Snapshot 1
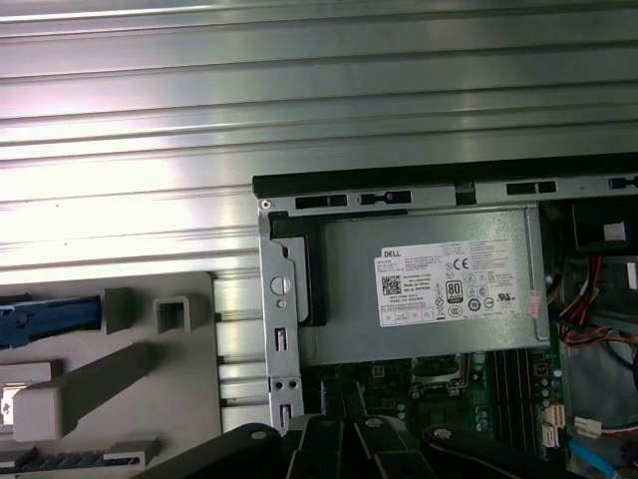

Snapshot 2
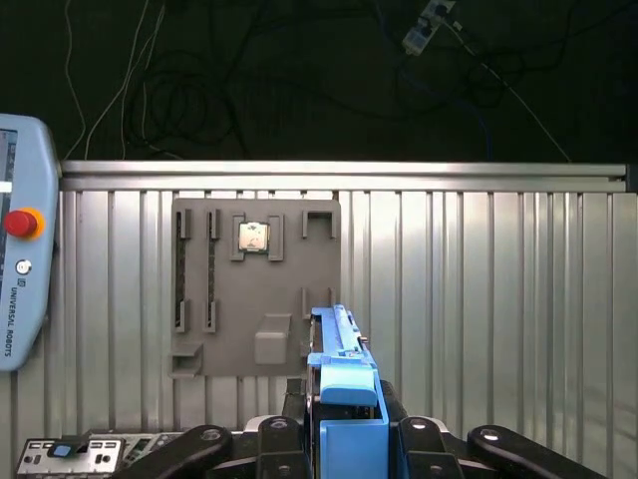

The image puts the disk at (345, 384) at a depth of 12.0 centimeters.
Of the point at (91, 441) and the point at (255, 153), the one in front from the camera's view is the point at (91, 441).
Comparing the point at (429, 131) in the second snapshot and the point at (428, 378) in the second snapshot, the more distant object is the point at (429, 131) in the second snapshot.
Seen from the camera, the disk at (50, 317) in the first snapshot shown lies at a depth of 26.7 centimeters.
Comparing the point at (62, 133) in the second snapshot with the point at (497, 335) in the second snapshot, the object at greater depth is the point at (62, 133) in the second snapshot.
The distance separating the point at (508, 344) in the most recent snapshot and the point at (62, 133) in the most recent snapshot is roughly 146.5 centimeters.
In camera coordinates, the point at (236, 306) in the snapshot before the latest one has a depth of 36.9 centimeters.
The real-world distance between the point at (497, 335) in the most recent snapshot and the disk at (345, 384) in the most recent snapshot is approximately 45.2 centimeters.
